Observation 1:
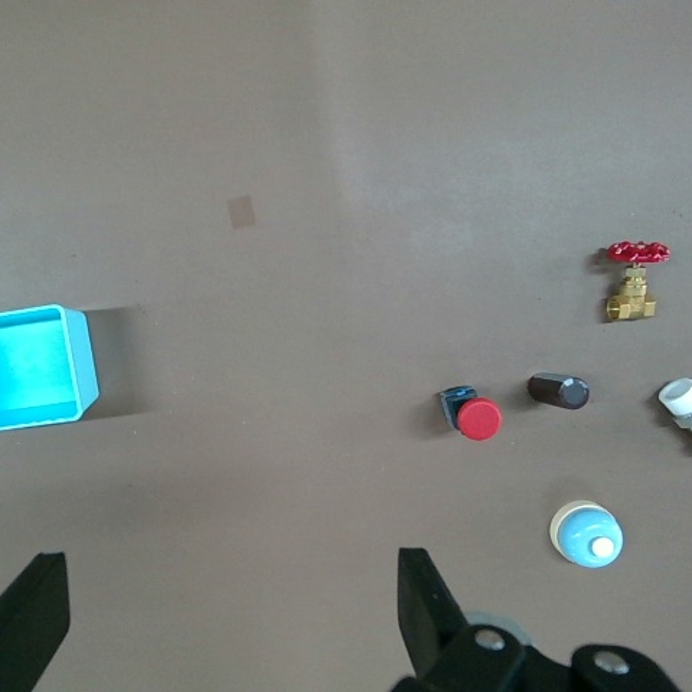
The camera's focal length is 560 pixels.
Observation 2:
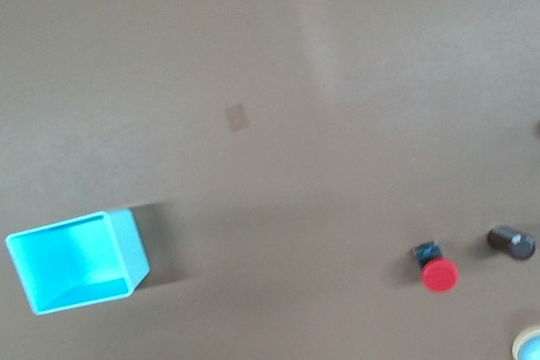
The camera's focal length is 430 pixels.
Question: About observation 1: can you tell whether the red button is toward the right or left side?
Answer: Right.

